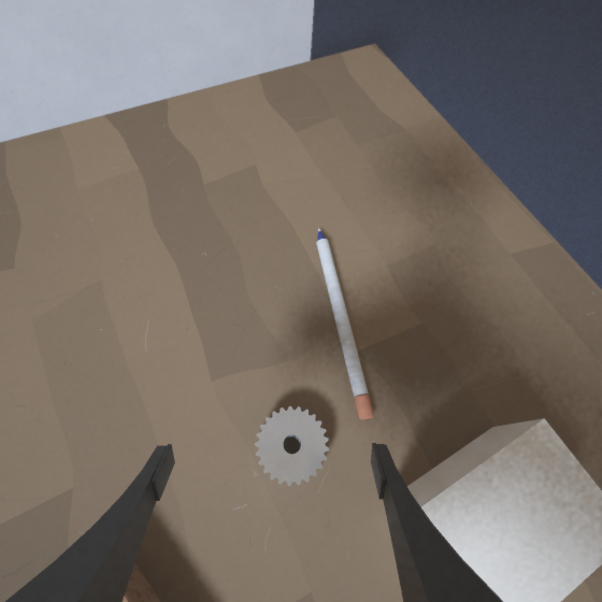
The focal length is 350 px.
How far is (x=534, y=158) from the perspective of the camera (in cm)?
127.3

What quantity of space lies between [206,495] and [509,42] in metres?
2.112

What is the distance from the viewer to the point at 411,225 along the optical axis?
11.61 inches

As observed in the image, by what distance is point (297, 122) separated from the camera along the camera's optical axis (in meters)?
0.341

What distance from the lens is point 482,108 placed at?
137.7cm

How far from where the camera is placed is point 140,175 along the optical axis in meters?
0.304

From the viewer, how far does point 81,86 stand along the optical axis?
1.490 feet

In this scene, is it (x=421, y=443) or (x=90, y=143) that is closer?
(x=421, y=443)

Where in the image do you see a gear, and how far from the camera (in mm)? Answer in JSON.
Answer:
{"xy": [291, 462], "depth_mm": 199}

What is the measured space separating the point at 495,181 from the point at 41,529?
0.418 meters

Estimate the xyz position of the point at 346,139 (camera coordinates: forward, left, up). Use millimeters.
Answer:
(334, -43, 154)

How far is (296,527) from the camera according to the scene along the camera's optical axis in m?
0.201

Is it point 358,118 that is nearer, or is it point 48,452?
point 48,452

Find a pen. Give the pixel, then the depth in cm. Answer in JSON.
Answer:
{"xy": [344, 330], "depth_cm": 24.3}

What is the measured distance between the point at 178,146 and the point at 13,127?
1.019 feet

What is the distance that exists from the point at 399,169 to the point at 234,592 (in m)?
0.332

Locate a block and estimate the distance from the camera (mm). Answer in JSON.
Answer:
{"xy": [517, 512], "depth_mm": 165}

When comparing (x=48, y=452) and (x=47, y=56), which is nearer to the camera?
(x=48, y=452)

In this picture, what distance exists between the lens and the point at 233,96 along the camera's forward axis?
0.352 metres

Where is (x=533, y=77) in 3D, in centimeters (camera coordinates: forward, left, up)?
(147.2, -97.7, 93.6)
